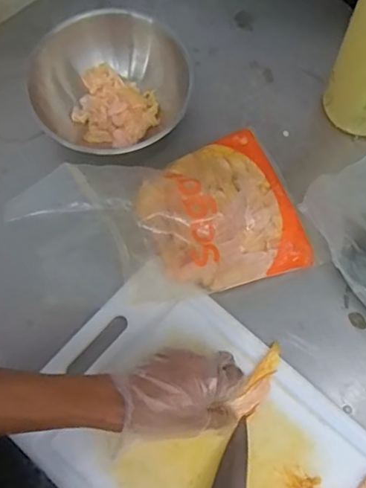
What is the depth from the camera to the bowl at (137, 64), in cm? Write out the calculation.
Edge pixels: (27, 81), (192, 81)
True span across the line of sight ≈ 20.8 cm
Apparent span = 192 - 27 = 165 px
Focal length ≈ 510 px
Depth = focal length × true span / apparent span = 510 × 20.8 / 165 = 64.3 cm
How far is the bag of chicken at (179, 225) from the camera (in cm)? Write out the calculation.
Edge pixels: (32, 248), (289, 199)
True span across the line of sight ≈ 29.8 cm
Apparent span = √((289 - 32)² + (248 - 199)²) = 262 px
Depth = focal length × true span / apparent span = 510 × 29.8 / 262 = 58.0 cm
